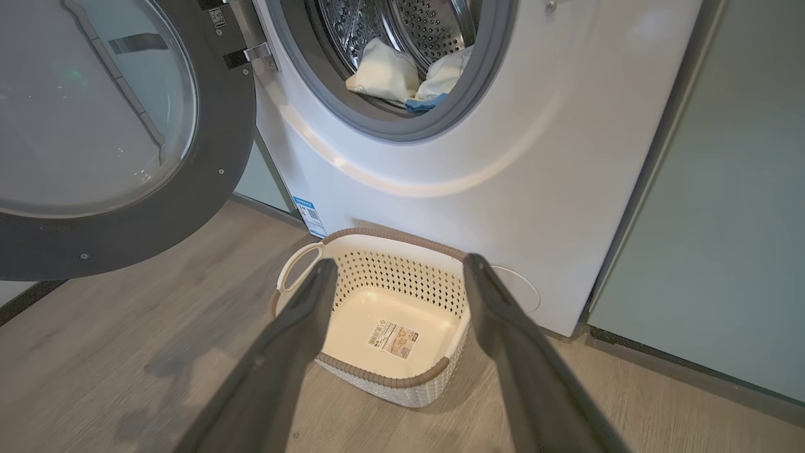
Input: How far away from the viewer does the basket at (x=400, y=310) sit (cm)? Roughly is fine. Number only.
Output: 59
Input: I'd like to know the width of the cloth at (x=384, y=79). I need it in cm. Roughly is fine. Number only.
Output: 10
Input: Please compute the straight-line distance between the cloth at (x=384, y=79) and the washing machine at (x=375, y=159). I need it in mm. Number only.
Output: 123
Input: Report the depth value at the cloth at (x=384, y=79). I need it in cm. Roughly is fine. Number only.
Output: 47
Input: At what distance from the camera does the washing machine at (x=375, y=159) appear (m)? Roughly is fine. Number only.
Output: 0.48
